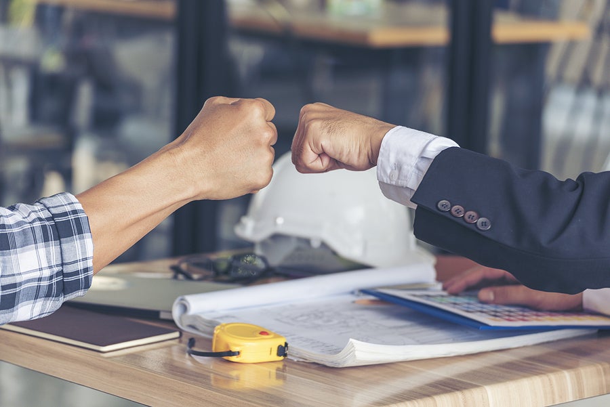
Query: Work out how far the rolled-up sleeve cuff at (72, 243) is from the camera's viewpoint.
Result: 139 centimetres.
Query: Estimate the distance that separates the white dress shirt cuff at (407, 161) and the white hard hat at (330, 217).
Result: 49 centimetres.
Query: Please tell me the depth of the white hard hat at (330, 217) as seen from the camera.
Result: 196 centimetres.
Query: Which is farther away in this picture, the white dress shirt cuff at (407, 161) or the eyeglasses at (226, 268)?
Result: The eyeglasses.
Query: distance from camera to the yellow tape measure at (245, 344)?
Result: 148 centimetres.
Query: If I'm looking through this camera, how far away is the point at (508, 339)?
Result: 156 centimetres.
